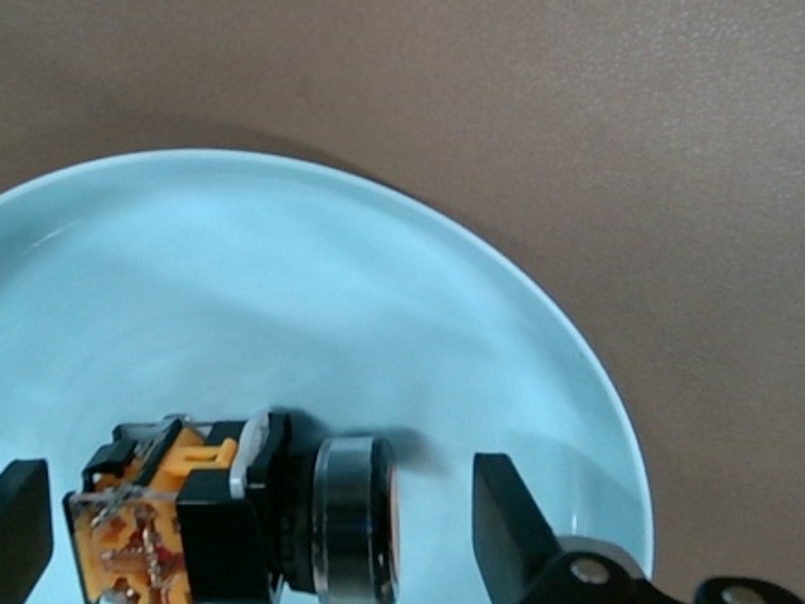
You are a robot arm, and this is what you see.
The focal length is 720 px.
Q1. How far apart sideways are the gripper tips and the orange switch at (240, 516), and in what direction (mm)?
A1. 4 to the left

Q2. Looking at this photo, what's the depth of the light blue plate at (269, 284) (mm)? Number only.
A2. 156

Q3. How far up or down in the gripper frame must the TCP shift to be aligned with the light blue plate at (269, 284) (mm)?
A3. 44 up

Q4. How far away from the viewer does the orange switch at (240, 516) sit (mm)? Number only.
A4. 141

